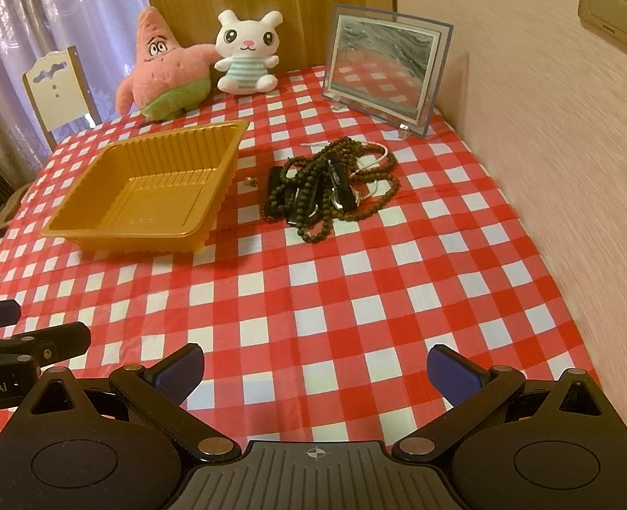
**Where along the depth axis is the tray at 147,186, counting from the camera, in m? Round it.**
around 0.48 meters

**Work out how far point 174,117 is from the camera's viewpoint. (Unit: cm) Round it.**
around 61 centimeters

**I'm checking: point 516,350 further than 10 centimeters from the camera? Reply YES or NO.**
YES

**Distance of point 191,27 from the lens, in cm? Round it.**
around 56 centimeters

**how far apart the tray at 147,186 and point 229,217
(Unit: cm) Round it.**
around 18 centimeters

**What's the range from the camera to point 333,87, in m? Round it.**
around 0.53 meters

